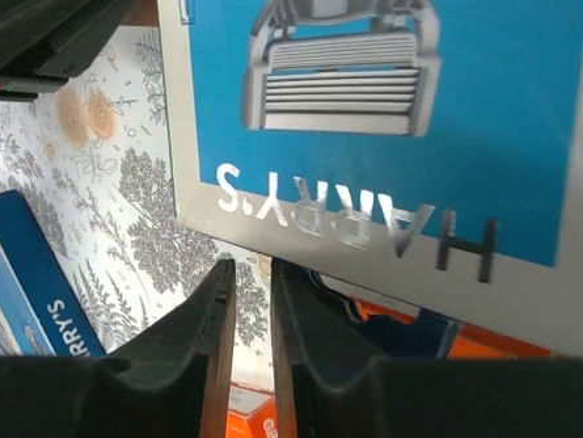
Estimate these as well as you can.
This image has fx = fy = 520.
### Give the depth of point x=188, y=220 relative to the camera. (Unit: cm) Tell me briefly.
Looking through the camera, point x=188, y=220 is about 14.6 cm away.

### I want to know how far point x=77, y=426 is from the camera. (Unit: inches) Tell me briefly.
The range from the camera to point x=77, y=426 is 1.3 in.

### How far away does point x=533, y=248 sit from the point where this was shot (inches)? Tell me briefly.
Relative to the camera, point x=533, y=248 sits at a depth of 3.5 in.

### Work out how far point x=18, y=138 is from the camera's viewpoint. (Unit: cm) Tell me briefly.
In this image, the depth of point x=18, y=138 is roughly 40.0 cm.

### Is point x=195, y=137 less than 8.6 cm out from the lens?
no

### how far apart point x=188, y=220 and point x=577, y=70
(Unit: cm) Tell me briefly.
Between point x=188, y=220 and point x=577, y=70, the distance is 10.2 cm.

